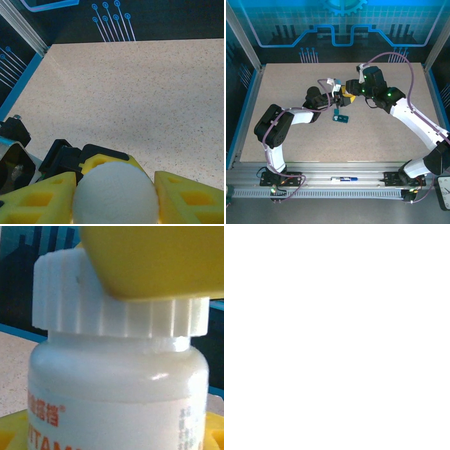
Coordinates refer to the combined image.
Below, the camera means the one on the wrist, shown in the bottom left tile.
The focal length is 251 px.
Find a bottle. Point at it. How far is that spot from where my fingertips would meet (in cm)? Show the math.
Where the fingertips would meet: pixel (110, 418), depth ~ 9.3 cm
Bottle: pixel (113, 391), depth ~ 4.5 cm
Forward = object depth - fingertip depth = 4.5 - 9.3 = -4.8 cm
Right of the fingertips ~ 0.0 cm
Down from the fingertips ~ -2.3 cm
Total distance = sqrt(forward**2 + right**2 + down**2) = sqrt((-4.8)**2 + 0.0**2 + (-2.3)**2) = 5.3 cm
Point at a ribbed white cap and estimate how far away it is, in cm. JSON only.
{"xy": [95, 301], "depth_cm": 4.6}
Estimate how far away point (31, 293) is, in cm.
69.3
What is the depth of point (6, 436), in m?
0.068
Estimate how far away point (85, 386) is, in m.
0.046
